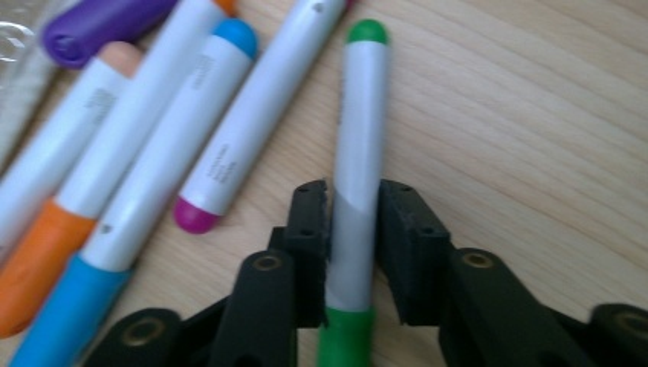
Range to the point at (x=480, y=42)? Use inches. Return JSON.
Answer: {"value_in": 4.5}
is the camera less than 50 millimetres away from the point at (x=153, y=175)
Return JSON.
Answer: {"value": false}
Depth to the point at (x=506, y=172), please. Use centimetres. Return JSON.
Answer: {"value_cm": 11.0}
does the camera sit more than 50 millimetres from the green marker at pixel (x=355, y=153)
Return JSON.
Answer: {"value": true}
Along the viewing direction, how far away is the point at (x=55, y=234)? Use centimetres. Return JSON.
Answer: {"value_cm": 10.1}
